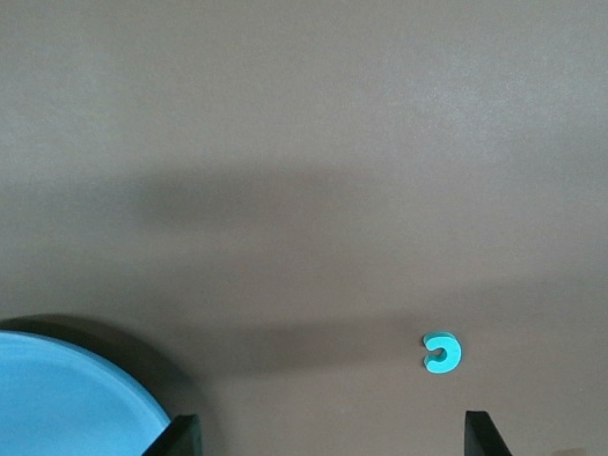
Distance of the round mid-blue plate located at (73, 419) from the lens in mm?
269 millimeters
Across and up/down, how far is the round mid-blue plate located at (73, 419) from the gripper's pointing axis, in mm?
left 165 millimeters and down 47 millimeters
